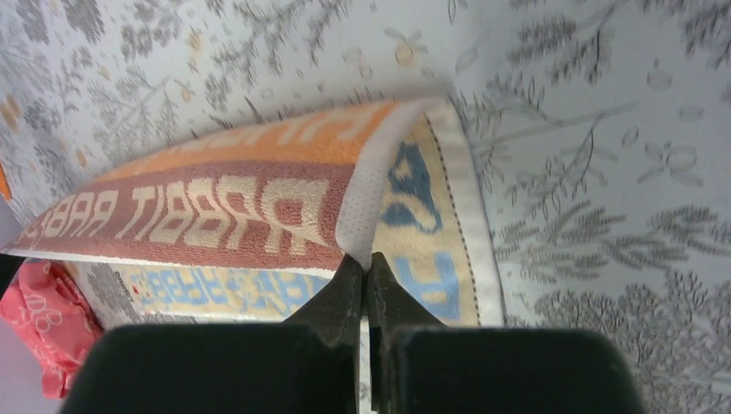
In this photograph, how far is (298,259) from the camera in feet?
0.542

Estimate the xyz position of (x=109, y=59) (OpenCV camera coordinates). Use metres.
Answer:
(-0.211, -0.125, 0.301)

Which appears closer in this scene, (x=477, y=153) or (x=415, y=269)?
(x=477, y=153)

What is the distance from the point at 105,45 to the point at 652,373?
0.419 m

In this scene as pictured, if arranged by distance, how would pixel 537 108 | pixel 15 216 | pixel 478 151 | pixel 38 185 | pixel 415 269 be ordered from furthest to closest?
pixel 15 216, pixel 38 185, pixel 415 269, pixel 478 151, pixel 537 108

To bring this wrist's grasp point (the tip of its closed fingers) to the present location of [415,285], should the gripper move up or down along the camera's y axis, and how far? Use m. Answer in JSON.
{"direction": "down", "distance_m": 0.024}

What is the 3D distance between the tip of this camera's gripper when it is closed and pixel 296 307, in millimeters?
164

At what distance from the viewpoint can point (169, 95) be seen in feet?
0.912

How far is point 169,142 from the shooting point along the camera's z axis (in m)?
0.303

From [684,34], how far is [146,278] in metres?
0.501

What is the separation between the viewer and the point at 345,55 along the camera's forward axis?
188 millimetres

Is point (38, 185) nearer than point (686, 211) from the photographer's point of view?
No

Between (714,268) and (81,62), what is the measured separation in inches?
17.90

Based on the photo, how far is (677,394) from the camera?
0.167 metres

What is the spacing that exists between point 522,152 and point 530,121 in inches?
0.53

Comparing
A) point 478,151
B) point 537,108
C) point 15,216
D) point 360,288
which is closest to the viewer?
point 360,288

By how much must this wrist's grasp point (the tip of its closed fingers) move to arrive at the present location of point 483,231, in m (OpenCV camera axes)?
(0.057, -0.008, 0.033)

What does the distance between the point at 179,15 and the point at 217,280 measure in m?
0.216

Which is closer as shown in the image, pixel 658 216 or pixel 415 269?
pixel 658 216

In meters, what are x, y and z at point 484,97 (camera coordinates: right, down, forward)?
(0.050, -0.049, 0.161)

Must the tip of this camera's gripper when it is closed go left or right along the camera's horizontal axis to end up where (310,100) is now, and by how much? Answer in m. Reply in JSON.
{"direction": "left", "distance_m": 0.032}

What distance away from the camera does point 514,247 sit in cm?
18.0

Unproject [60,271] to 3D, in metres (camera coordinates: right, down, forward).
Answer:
(-0.516, 0.099, 0.619)

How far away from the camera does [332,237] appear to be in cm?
14.4

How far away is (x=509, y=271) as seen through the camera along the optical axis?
0.612 ft

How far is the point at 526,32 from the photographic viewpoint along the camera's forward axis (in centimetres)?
14.3
